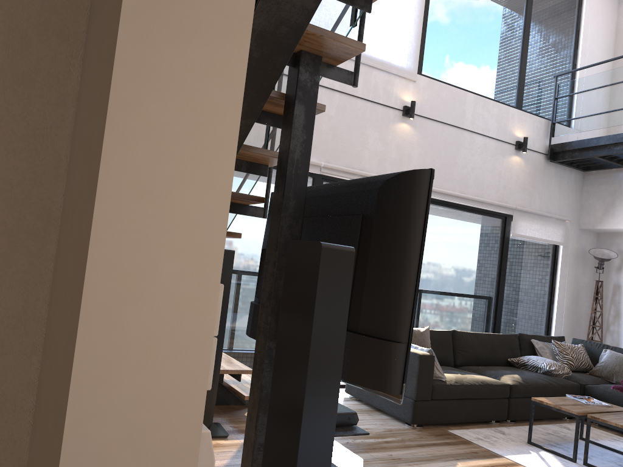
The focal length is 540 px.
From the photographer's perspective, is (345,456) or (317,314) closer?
(317,314)

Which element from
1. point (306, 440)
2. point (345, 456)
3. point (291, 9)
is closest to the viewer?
point (306, 440)

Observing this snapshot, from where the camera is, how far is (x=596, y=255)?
22.6 ft

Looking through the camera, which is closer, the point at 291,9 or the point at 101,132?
the point at 101,132

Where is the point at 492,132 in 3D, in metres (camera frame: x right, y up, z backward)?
(2.09, 1.26, -6.23)

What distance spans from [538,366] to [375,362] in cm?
419

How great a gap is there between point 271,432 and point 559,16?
7.38 metres

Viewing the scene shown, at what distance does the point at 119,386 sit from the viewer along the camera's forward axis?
1.64ft

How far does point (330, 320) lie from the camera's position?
1048 mm

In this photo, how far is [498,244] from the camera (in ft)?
21.1

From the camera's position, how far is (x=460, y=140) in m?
5.99

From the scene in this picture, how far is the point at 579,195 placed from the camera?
7001mm

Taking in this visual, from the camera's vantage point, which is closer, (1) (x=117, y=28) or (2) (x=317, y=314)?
(1) (x=117, y=28)

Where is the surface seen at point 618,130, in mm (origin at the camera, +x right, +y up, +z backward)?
(4050, 1470, -7118)

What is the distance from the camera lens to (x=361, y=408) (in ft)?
15.2

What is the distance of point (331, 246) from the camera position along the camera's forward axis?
1.04 m

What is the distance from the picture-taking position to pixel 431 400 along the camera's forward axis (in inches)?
168

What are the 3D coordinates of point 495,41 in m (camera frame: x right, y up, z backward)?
(2.16, 2.35, -6.32)

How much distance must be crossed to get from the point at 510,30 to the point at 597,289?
3400mm

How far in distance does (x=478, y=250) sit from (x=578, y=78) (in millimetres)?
2406

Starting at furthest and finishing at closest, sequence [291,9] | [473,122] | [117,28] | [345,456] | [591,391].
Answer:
[473,122], [591,391], [345,456], [291,9], [117,28]

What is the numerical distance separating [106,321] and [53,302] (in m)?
0.31

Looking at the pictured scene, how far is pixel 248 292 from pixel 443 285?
2.34 metres
